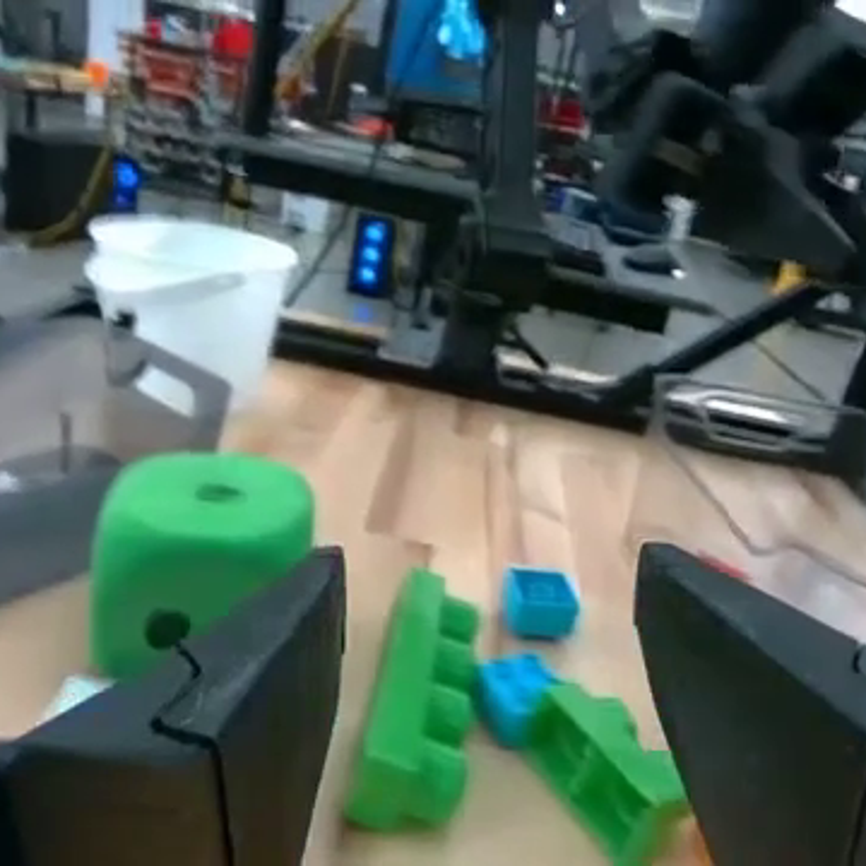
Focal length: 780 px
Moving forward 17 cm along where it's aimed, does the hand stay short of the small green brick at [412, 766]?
No
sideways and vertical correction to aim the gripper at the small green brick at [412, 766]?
Left 1.6 cm, down 13.4 cm
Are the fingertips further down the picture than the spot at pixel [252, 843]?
No
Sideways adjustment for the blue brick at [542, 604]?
Right 4.5 cm
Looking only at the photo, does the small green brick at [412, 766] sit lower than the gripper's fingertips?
Yes
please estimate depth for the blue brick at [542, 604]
38.0 cm
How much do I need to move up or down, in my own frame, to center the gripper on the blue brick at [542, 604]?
Down 15.0 cm
